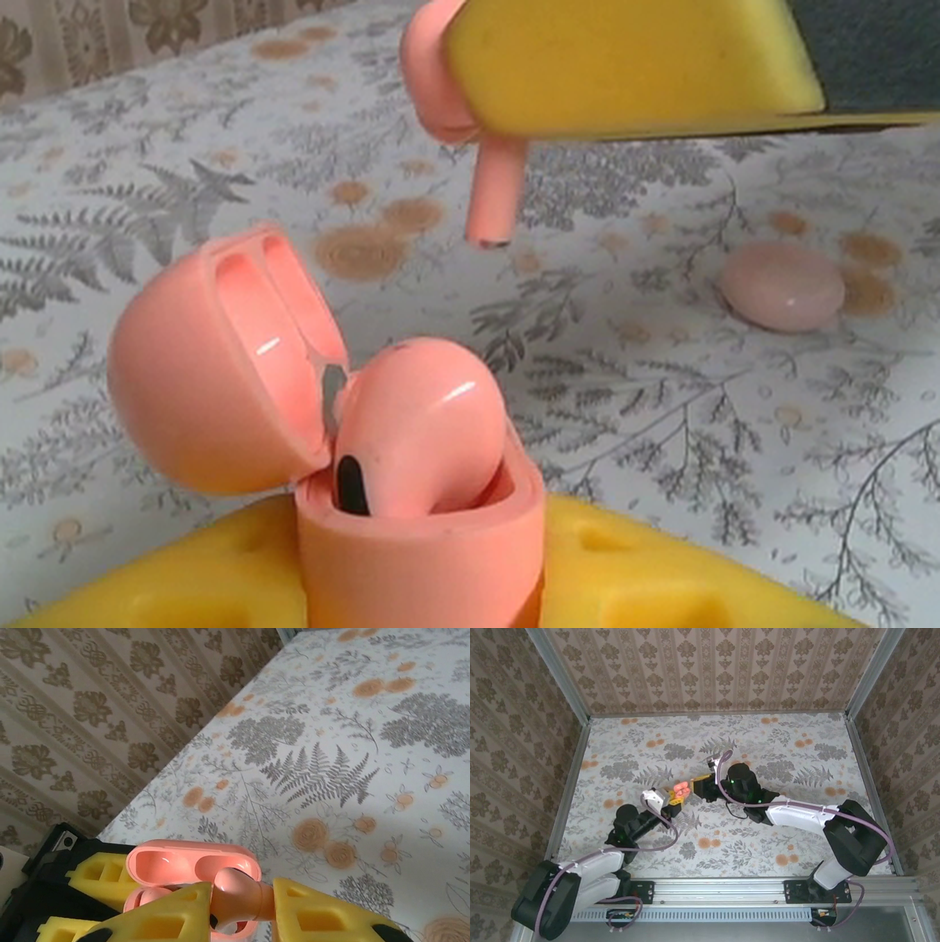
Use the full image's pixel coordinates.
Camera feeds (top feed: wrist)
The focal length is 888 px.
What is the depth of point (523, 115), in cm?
10.3
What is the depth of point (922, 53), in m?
0.09
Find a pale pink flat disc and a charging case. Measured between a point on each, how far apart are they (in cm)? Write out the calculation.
Pale pink flat disc: at (784, 282), depth ≈ 36.4 cm
Charging case: at (410, 582), depth ≈ 6.6 cm
Offset in the image plane ≈ 15.6 cm
Depth offset = 36.4 − 6.6 = 29.8 cm
Distance = √(offset in the image plane² + depth offset²) = √(15.6² + 29.8²) = 33.6 cm
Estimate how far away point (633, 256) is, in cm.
41.4
